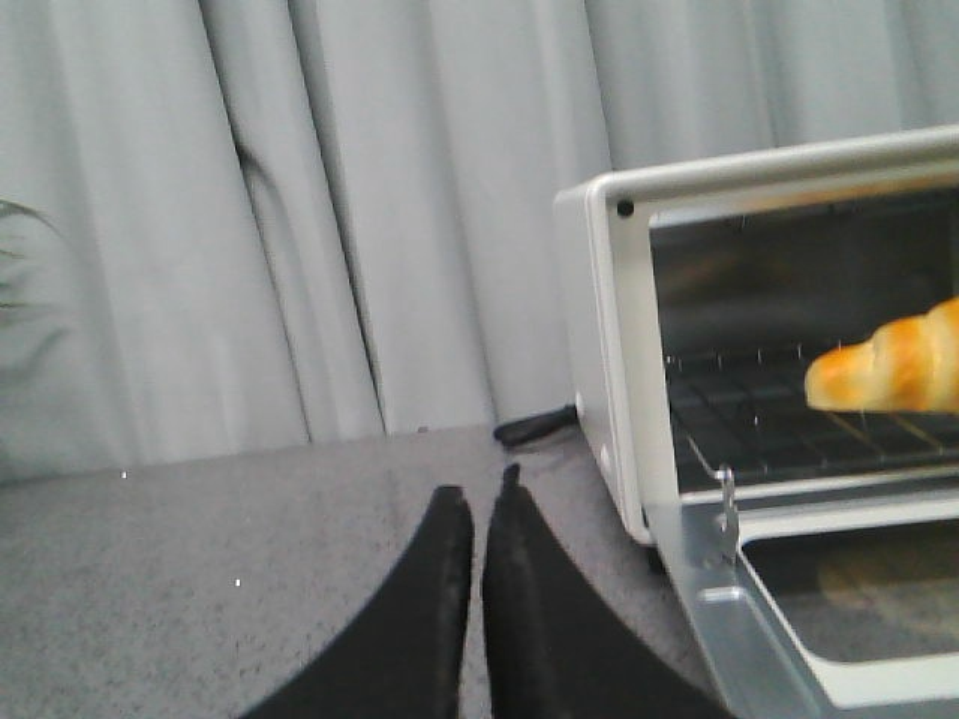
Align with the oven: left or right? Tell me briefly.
I'm going with right.
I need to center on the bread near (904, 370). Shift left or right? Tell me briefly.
Hmm, right.
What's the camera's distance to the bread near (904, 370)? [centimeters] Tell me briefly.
32 centimetres.
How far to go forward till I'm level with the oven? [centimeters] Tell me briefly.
Approx. 18 centimetres.
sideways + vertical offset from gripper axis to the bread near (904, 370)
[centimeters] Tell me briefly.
Move 19 centimetres right and 6 centimetres down.
